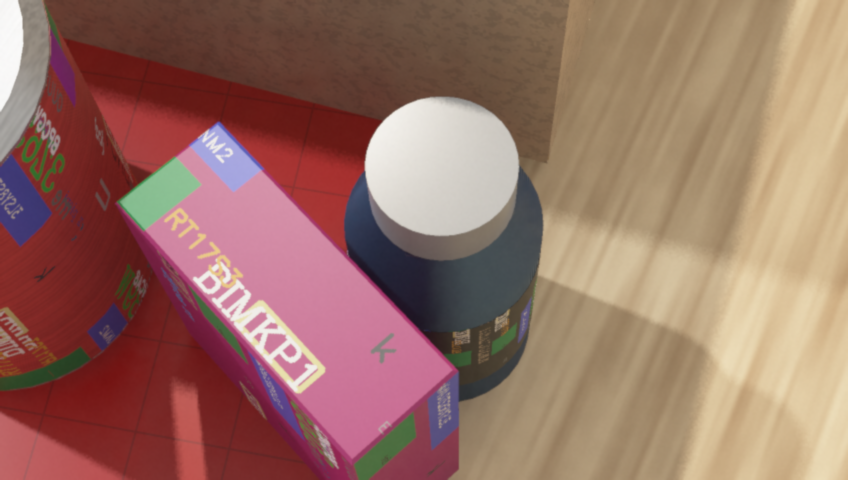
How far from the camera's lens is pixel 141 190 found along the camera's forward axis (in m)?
0.282

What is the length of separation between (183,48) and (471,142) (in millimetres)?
133

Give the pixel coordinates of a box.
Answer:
(295, 319)

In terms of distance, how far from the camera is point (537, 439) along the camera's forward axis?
0.348 m

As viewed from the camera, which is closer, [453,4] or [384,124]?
[384,124]

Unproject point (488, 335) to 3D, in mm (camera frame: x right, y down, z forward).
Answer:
(14, 21, 308)

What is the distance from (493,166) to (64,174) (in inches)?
3.55

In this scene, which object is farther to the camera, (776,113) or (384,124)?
(776,113)

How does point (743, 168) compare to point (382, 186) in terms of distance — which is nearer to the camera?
point (382, 186)

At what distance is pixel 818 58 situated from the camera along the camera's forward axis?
1.269 ft

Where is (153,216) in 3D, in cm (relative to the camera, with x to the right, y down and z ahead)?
(-5.4, -0.5, 28.0)

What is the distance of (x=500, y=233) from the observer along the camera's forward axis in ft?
0.916

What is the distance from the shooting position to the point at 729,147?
1.238ft

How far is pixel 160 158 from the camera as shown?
38.0cm

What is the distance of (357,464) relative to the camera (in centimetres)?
26.2

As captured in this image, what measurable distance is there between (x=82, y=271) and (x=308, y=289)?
0.235ft

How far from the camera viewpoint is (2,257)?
11.28 inches

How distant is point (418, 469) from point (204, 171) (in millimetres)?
82
